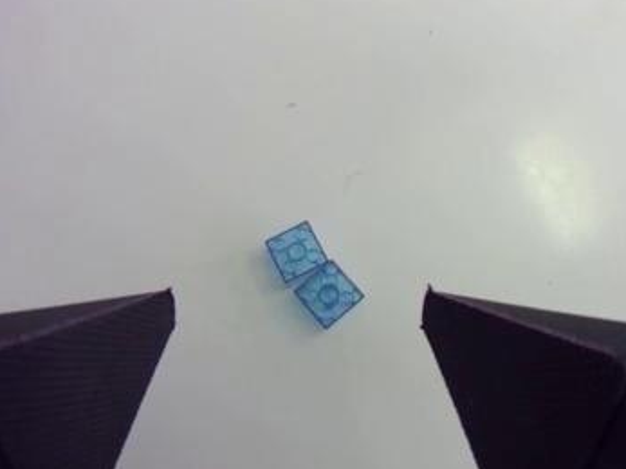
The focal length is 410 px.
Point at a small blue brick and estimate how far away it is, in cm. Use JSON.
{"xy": [327, 291], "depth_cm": 25.0}
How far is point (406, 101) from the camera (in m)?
0.311
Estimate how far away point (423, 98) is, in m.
0.310
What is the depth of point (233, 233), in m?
0.286
